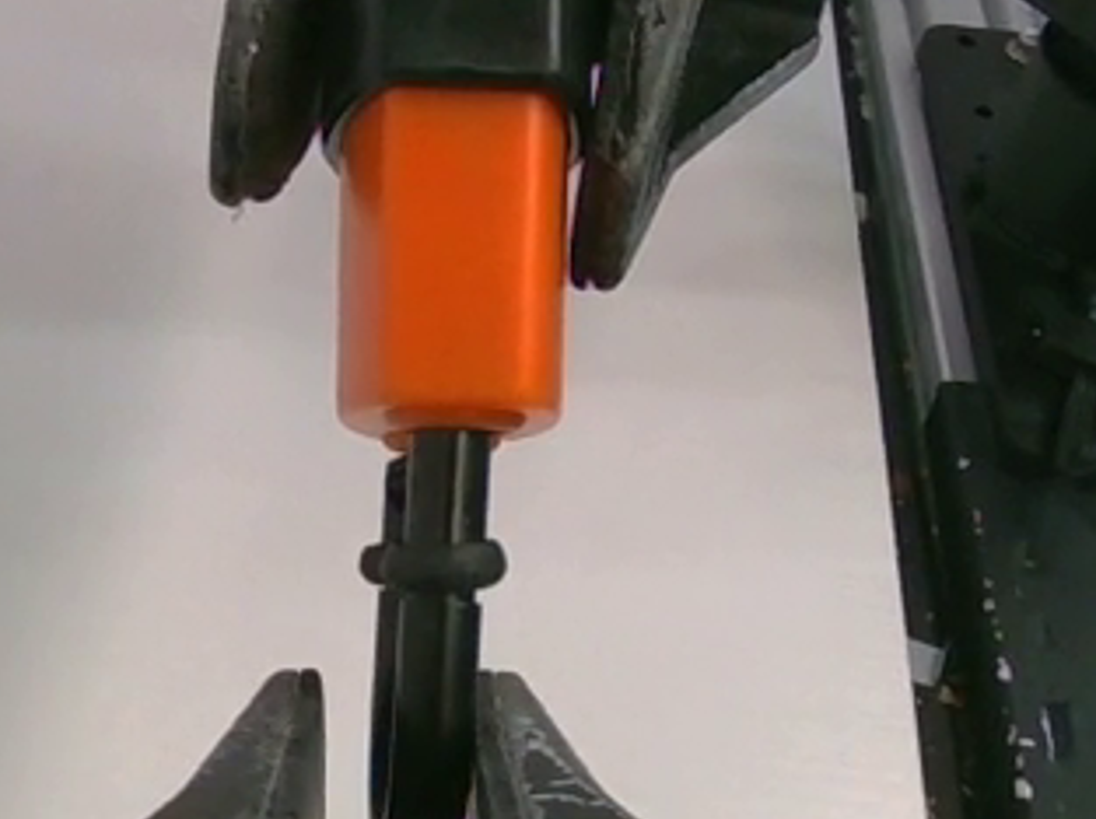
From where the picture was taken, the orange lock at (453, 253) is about 4.8 in away.
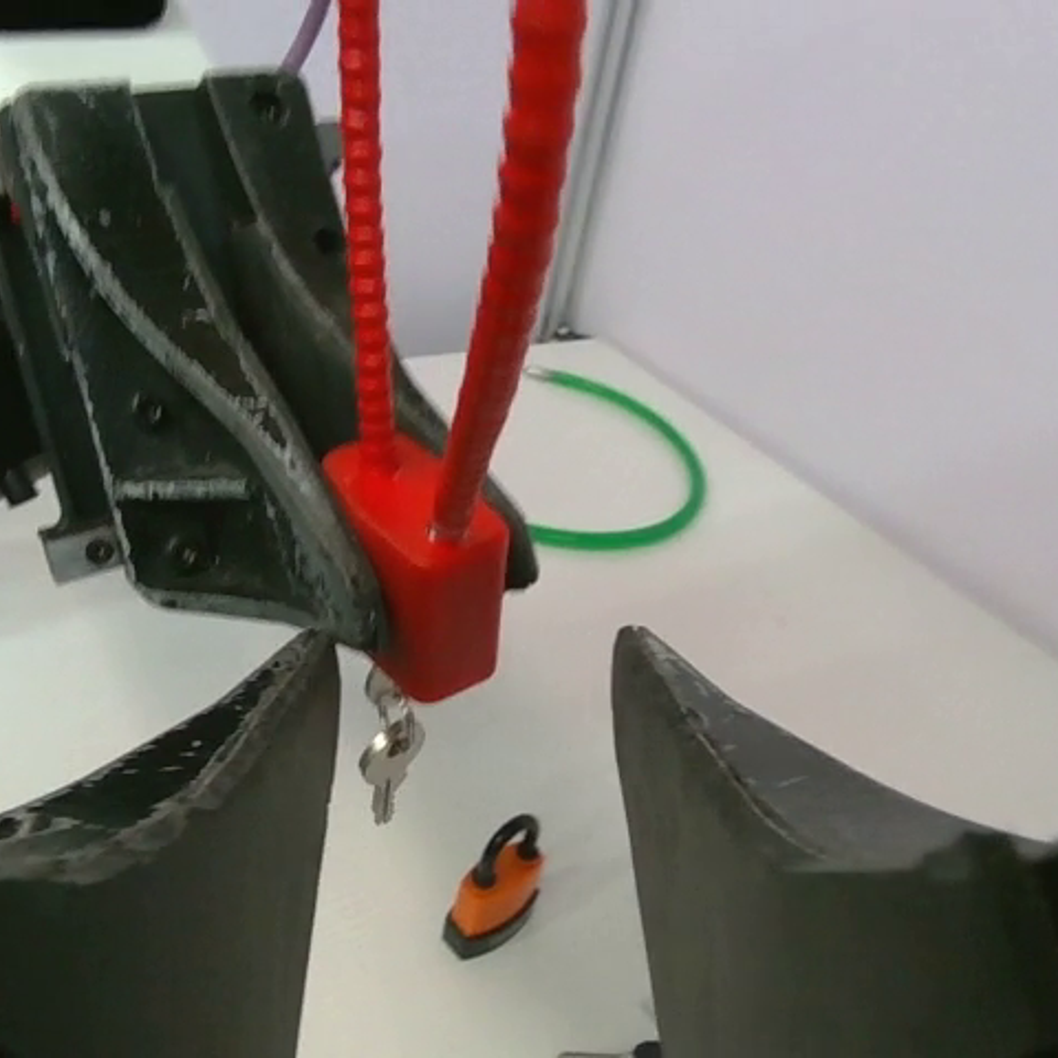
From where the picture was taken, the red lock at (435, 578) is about 5.3 in away.
